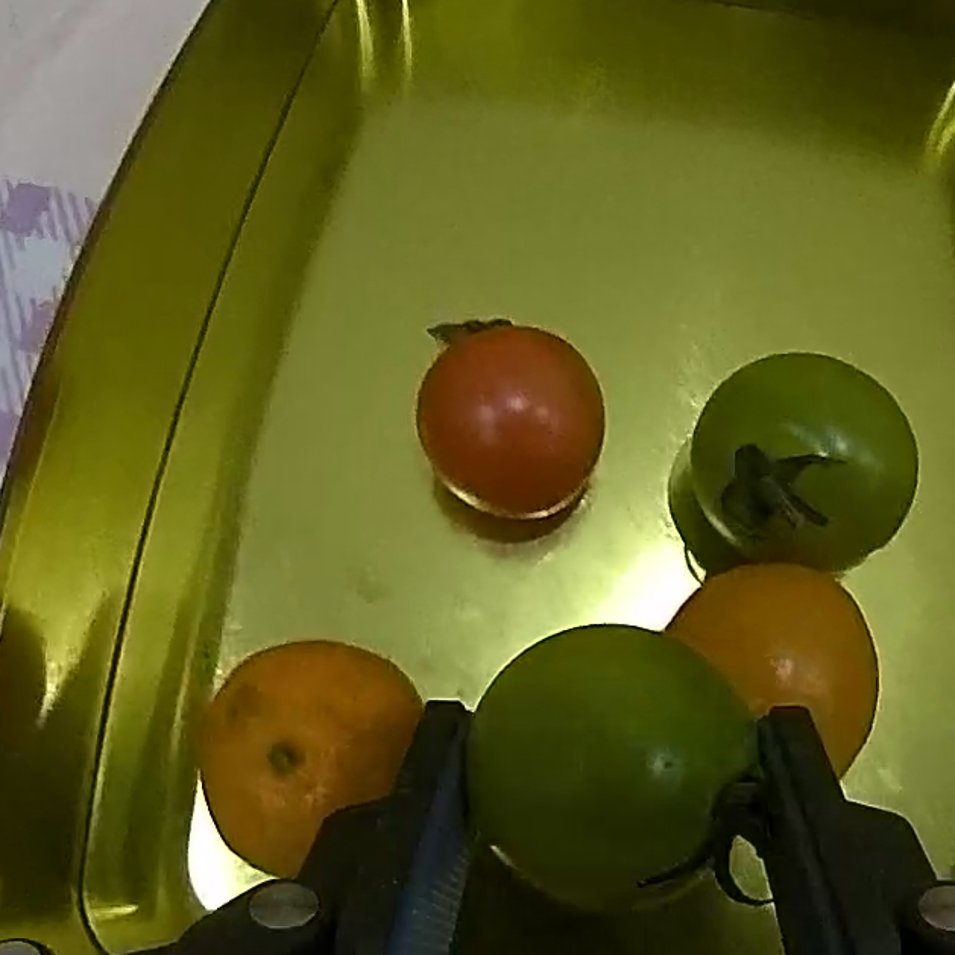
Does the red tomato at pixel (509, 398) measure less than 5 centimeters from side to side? Yep.
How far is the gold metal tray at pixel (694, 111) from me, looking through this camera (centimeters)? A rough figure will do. Around 20 centimeters.
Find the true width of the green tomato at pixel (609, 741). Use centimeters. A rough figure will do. Around 3 centimeters.
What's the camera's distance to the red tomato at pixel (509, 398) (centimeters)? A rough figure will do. Around 14 centimeters.
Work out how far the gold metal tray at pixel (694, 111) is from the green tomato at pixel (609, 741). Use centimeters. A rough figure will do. Around 15 centimeters.
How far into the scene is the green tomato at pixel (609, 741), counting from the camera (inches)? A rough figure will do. Around 4 inches.
